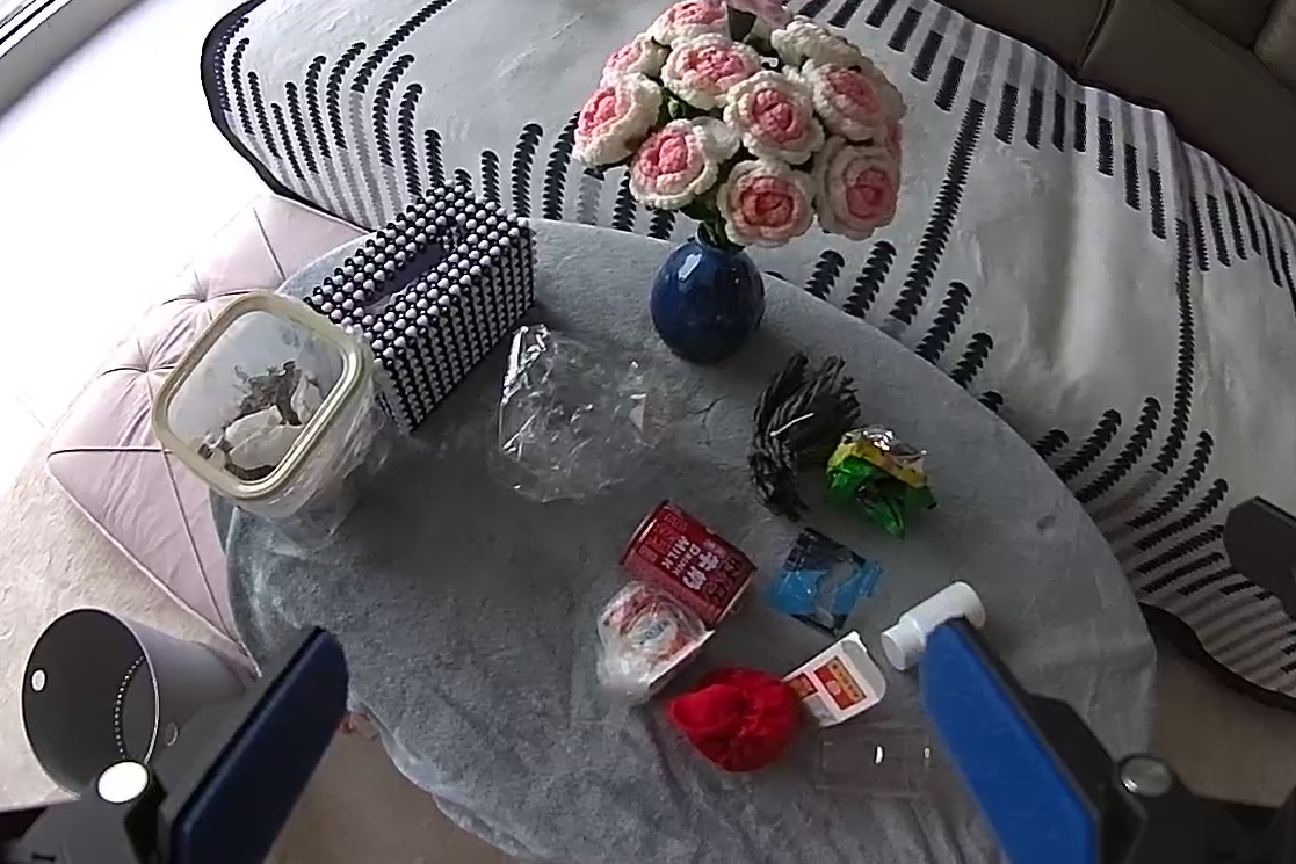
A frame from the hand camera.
<question>If the robot picked up the studded tissue box located at column 433, row 295, which horizontal direction would it need to carry it to reach the grey bin located at column 91, row 701?</question>
<answer>left</answer>
<question>To get the studded tissue box located at column 433, row 295 over to the red can located at column 690, row 558, would it have to go right or left in the image?</question>
<answer>right</answer>
<question>In image coordinates, is the green wrapper located at column 876, row 477 located right or left of the studded tissue box located at column 433, row 295?</question>
<answer>right</answer>
<question>camera frame: the location of the blue wrapper located at column 822, row 581 relative to the grey bin located at column 91, row 701, as left/right, up/down, forward/back distances?</question>
<answer>right 0.885 m / up 0.236 m / back 0.127 m</answer>
<question>If the red crumpled ball located at column 737, row 718 stays put, which way does the studded tissue box located at column 433, row 295 go to reach it, right or left?</question>
<answer>right</answer>
<question>Quick one: is the grey bin located at column 91, row 701 farther from the lens than the red crumpled ball located at column 737, row 718, or closer?</question>
<answer>farther</answer>
<question>To end up at the grey bin located at column 91, row 701, should the small carton located at column 839, row 680 be nudged left or right?</question>
<answer>left</answer>
